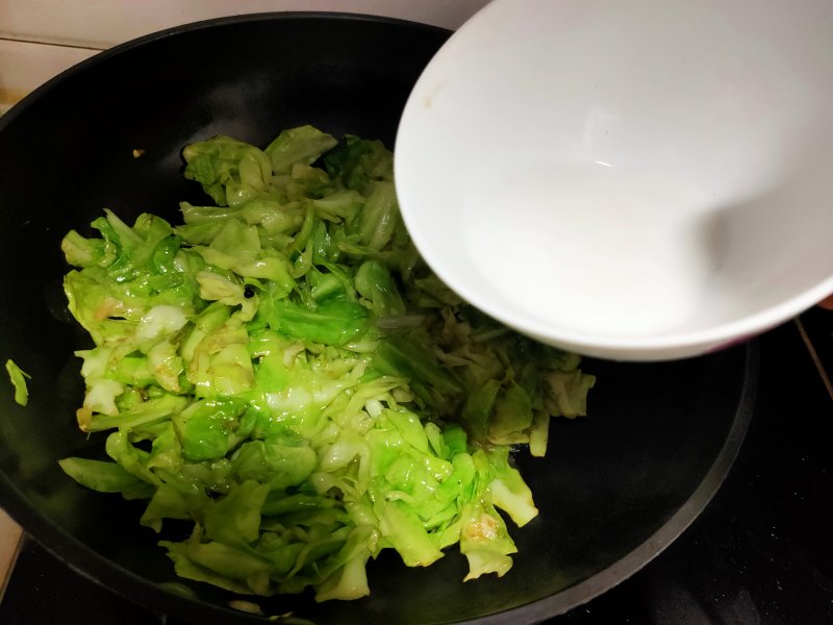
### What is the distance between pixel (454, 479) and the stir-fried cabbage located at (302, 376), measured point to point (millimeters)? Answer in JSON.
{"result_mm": 68}

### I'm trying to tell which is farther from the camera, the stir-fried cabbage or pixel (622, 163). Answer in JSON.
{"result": "stir-fried cabbage"}

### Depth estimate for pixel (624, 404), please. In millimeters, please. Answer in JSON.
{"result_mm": 366}

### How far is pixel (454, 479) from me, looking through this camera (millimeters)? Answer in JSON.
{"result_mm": 352}

